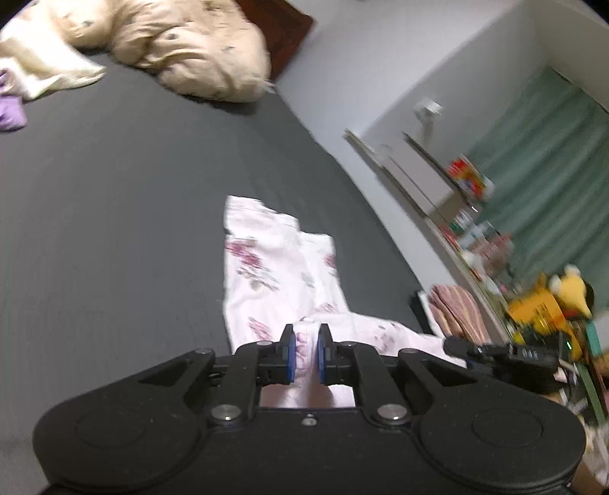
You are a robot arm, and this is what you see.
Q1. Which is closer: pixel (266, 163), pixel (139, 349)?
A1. pixel (139, 349)

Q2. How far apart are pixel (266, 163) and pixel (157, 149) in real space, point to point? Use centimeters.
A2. around 29.7 cm

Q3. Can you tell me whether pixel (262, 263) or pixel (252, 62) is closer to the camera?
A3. pixel (262, 263)

